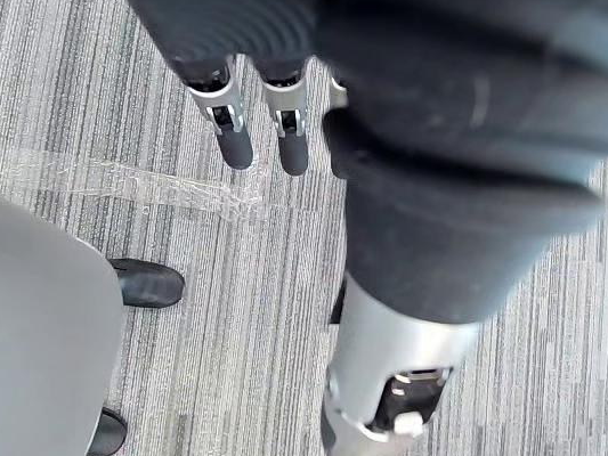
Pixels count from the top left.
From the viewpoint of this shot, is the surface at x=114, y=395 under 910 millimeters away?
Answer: yes
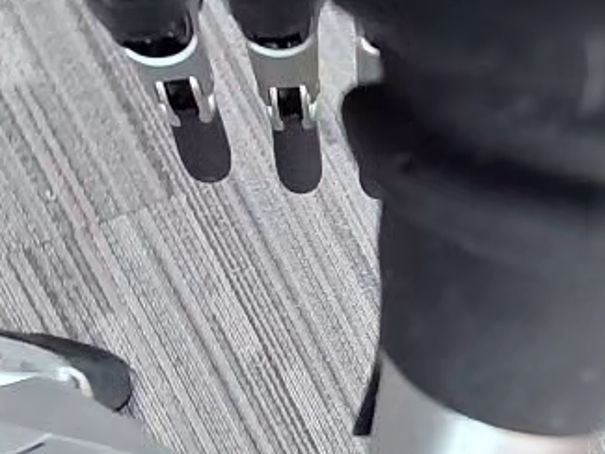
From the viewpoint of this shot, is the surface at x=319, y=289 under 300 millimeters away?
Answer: no
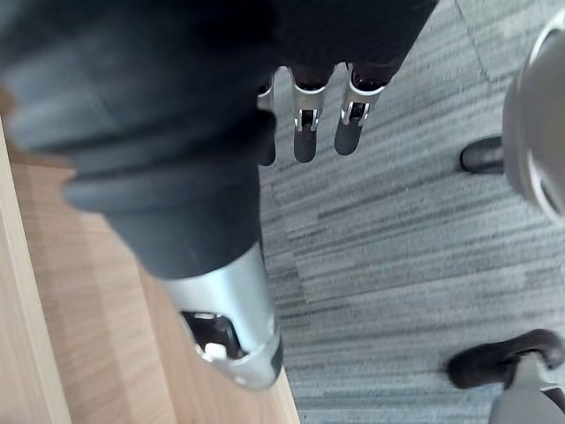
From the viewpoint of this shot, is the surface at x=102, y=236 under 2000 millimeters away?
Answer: yes
